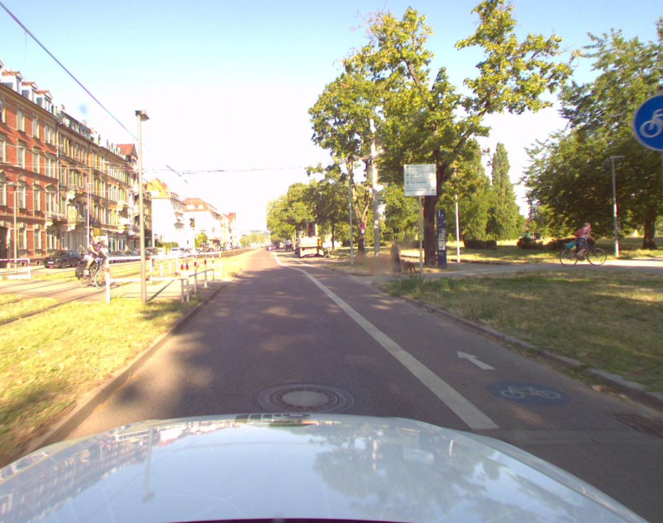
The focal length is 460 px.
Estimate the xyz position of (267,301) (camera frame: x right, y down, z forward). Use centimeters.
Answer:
(-181, 106, 1218)

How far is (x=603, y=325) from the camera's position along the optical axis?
7946 millimetres

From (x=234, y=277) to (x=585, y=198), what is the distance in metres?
22.3

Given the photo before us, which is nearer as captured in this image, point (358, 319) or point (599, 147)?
point (358, 319)

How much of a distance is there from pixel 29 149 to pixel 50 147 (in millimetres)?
4480

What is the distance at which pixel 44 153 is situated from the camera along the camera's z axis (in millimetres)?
43522

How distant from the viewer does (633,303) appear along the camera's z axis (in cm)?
967

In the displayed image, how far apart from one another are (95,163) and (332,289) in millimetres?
53812

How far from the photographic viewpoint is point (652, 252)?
24432mm

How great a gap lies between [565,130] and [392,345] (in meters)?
25.2

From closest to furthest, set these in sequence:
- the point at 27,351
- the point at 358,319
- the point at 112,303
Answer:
the point at 27,351 → the point at 358,319 → the point at 112,303

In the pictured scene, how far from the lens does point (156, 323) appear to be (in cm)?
770

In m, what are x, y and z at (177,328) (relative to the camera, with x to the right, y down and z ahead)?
(-2.74, 1.16, 7.82)

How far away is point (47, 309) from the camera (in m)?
9.57

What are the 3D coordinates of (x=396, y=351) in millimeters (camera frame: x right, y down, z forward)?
(843, 1242, 6759)

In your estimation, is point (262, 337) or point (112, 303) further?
point (112, 303)

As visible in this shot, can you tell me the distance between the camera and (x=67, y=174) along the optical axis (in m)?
48.7

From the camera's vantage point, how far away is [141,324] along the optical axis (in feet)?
24.8

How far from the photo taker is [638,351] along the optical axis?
6368 millimetres

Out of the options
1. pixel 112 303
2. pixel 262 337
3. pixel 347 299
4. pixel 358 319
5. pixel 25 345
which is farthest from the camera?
pixel 347 299

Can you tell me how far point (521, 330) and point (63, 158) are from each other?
53.4 meters

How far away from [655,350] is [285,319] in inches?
226

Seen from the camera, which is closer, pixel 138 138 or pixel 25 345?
pixel 25 345
